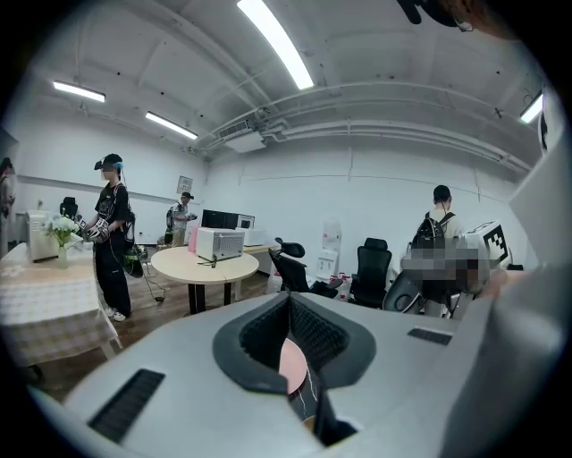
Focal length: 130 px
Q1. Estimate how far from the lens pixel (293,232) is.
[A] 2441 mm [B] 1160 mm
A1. [A] 2441 mm

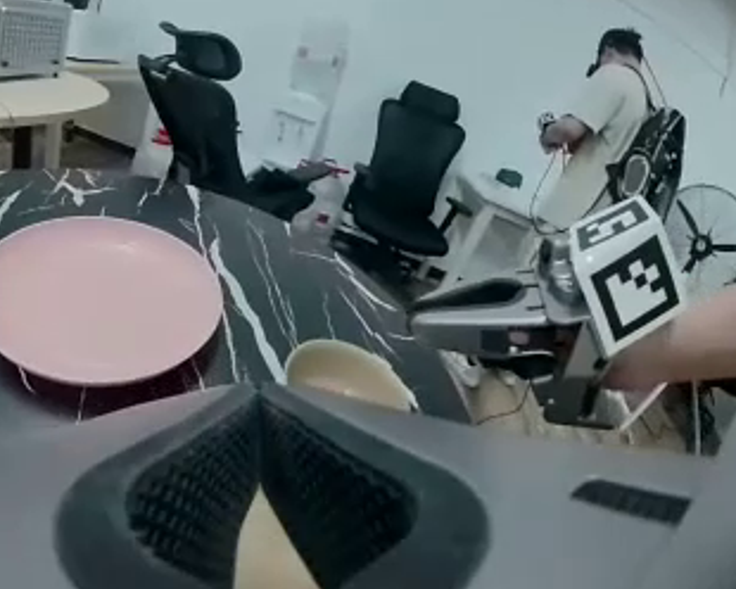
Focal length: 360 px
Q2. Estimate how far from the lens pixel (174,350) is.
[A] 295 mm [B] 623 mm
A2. [A] 295 mm

